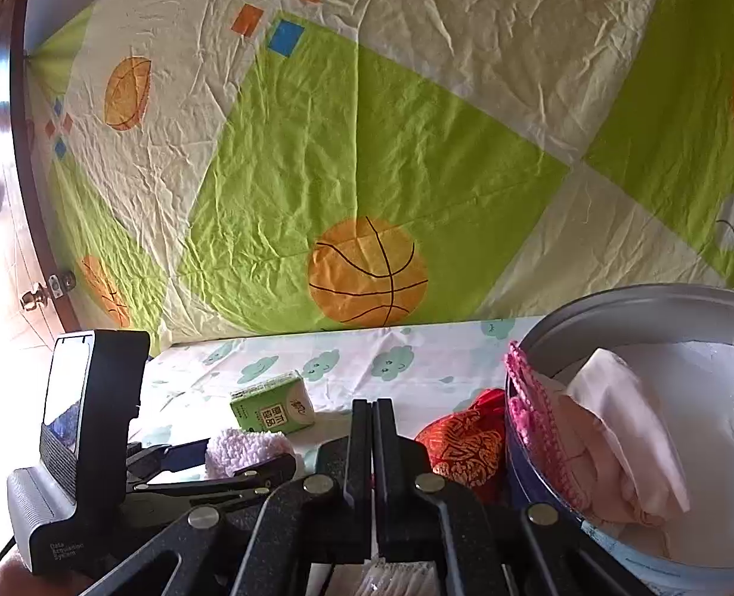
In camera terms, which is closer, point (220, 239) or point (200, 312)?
point (220, 239)

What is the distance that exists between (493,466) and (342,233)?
0.29 metres

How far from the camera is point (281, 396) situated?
302 mm

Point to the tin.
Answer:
(677, 554)

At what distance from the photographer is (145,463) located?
19.0 cm

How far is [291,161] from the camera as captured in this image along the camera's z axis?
1.272ft

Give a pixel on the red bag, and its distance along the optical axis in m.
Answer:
(460, 452), 0.198 m

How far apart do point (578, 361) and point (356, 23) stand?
0.39 metres

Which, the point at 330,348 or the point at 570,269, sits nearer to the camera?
the point at 570,269

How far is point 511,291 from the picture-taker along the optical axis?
1.319 ft

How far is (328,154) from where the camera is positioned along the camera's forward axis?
1.220 ft

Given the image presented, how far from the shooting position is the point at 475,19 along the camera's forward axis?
0.877ft

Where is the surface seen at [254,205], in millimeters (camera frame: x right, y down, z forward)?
(-138, -114, 427)

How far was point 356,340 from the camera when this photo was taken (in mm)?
463

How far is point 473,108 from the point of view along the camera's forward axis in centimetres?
30.9

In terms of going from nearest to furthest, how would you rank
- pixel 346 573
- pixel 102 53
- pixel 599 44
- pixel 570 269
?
pixel 346 573 → pixel 599 44 → pixel 570 269 → pixel 102 53

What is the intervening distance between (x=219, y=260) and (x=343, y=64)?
30.5 centimetres

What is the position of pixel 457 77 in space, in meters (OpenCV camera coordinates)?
(0.086, -0.213, 0.299)

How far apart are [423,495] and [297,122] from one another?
15.27 inches
